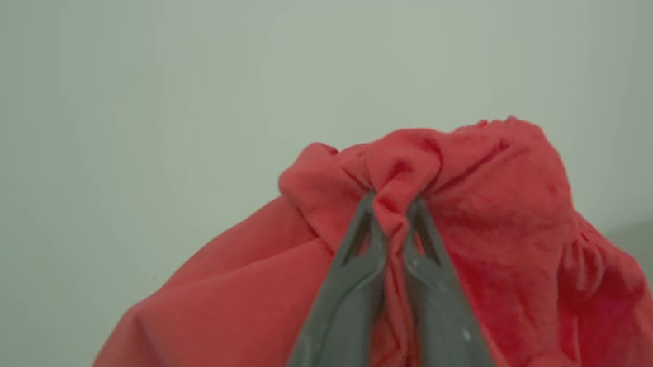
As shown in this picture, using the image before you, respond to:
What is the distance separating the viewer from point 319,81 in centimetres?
48.8

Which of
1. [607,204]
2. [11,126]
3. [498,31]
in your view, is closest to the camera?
[11,126]

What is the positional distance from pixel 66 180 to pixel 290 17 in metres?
0.289

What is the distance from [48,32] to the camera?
403 mm

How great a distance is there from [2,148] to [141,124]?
0.411 ft

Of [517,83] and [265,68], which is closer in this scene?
[265,68]

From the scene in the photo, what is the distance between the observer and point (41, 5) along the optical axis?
0.395m

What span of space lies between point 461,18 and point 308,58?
209 mm

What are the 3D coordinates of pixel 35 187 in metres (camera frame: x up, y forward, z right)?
(-0.005, 0.443, -0.292)

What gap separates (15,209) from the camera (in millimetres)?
442

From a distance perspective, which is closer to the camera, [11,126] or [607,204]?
[11,126]

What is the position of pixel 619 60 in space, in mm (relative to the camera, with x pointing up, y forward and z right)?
(204, 593, 478)

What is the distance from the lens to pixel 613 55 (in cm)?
58.8

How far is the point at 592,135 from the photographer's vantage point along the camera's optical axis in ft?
2.069

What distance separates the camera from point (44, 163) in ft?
1.441

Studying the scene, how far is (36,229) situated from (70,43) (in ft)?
0.640

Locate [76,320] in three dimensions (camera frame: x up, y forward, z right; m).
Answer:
(-0.157, 0.489, -0.283)

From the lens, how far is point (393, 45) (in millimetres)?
494

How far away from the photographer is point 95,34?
1.358ft

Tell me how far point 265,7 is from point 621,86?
0.584m

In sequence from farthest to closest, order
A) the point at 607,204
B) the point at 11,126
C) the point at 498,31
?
the point at 607,204
the point at 498,31
the point at 11,126

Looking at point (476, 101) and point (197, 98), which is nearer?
point (197, 98)

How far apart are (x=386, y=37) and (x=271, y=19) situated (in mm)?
138
